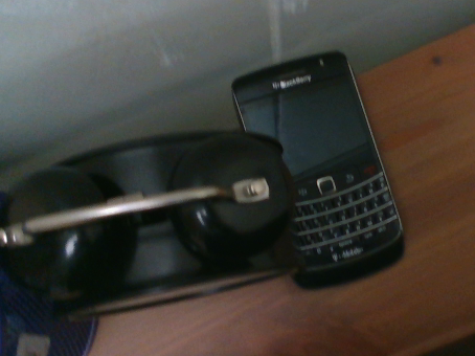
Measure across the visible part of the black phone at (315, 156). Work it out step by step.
Real span ≈ 9.7 cm
Endpoints: (285, 63), (354, 277)
Span in the image = √((354 - 285)² + (277 - 63)²) = 225 px
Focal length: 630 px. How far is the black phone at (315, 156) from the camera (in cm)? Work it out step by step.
Depth = focal length × real span / span in the image = 630 × 9.7 / 225 = 27.2 cm
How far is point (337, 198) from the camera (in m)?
0.27
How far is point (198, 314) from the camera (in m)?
0.27
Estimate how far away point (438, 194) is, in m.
0.28
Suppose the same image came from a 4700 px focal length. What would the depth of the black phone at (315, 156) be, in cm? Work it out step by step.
Depth = focal length × real span / span in the image = 4700 × 9.7 / 225 = 202.6 cm
